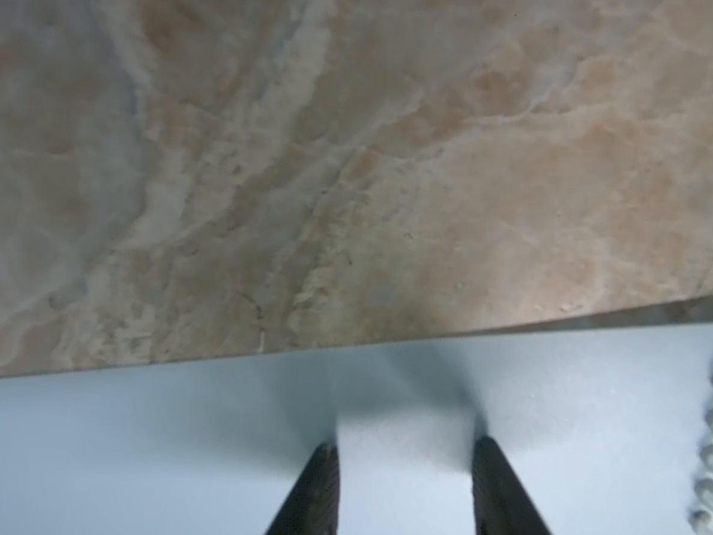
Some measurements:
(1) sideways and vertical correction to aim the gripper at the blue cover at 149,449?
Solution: Go 0.060 metres to the left and 0.001 metres up.
